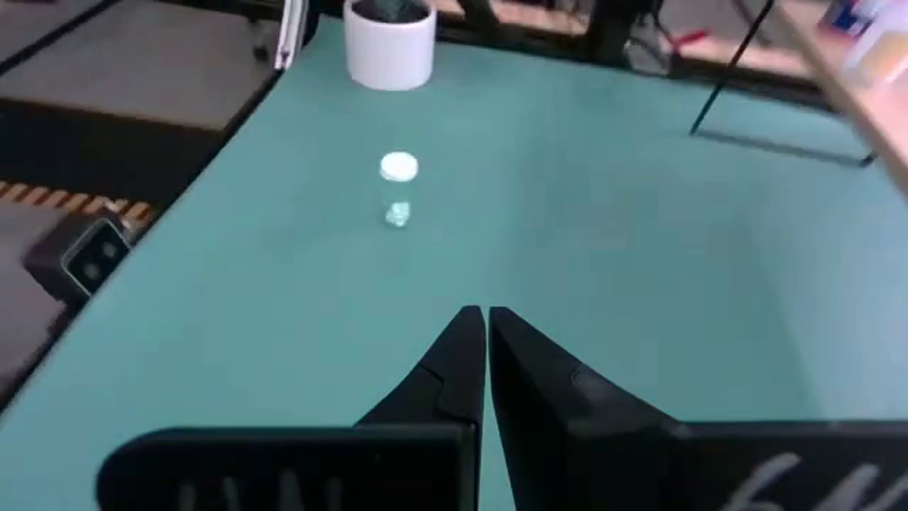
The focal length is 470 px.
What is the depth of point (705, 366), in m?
0.327
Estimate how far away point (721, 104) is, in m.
0.561
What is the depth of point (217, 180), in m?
0.397
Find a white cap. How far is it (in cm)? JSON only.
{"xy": [399, 162], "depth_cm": 34.5}
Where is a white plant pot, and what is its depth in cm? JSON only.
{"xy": [389, 47], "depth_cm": 47.6}
